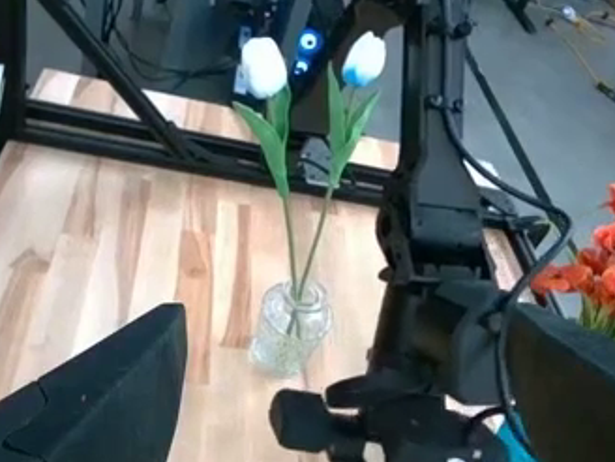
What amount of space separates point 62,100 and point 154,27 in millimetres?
1877

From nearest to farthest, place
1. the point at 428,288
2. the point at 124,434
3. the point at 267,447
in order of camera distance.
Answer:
the point at 124,434 < the point at 428,288 < the point at 267,447

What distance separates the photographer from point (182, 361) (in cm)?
10.4

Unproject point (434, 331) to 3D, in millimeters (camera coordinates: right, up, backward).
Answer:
(83, -66, -404)

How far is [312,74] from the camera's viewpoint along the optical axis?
0.712m

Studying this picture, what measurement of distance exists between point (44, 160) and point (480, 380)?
23.98 inches

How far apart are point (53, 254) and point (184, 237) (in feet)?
0.494

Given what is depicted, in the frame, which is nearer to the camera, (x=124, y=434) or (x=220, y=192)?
(x=124, y=434)

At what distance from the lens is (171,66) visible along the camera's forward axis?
224.4cm

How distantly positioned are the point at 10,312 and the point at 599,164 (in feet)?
10.454

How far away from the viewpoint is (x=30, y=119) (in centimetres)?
80.2

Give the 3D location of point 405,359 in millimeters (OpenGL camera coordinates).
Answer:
(71, -93, -443)

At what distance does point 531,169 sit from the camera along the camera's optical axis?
8.916 ft

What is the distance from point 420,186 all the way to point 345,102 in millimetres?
157

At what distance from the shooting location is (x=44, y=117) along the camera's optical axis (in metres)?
0.806

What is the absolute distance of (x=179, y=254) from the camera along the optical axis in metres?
0.714

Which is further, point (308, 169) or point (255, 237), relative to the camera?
point (308, 169)

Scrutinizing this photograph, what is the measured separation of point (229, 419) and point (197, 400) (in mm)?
36

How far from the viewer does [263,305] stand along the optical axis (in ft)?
1.975

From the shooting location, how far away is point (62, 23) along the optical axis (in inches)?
26.69

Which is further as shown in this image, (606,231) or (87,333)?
(87,333)

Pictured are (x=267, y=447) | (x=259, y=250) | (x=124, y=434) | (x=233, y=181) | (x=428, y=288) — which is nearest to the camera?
(x=124, y=434)

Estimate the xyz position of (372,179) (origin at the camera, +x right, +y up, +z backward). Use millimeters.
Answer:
(97, 78, -926)
